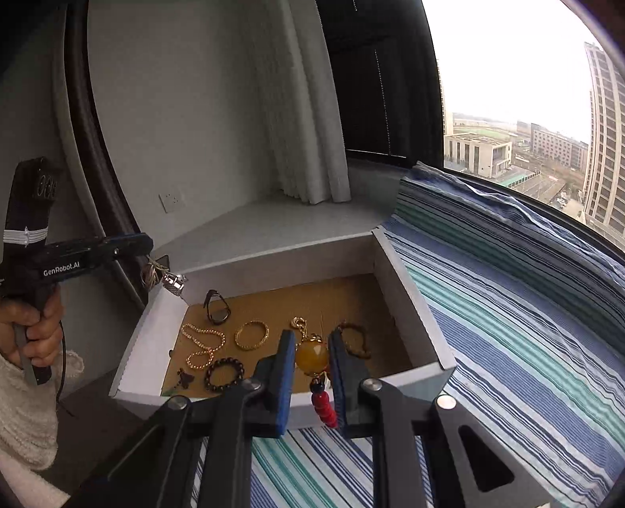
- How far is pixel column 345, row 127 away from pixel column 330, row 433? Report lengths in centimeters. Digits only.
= 98.9
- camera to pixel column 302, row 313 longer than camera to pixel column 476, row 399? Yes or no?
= yes
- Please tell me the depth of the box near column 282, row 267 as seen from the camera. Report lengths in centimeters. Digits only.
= 47.7
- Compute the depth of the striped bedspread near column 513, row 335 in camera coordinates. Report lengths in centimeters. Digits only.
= 29.7
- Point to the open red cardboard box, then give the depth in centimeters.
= not found
